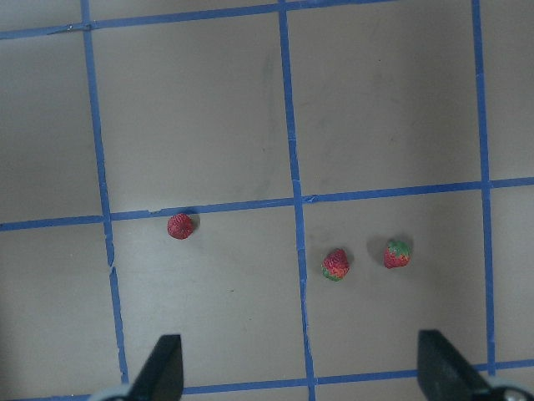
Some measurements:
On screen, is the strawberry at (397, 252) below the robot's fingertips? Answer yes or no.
No.

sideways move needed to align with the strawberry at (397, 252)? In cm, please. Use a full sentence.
The lateral move that lines the hand up with the strawberry at (397, 252) is 14.1 centimetres right.

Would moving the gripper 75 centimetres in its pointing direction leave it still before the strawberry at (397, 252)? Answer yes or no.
No.

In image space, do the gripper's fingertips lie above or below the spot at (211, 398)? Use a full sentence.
The gripper's fingertips appear above the spot at (211, 398) in the picture.

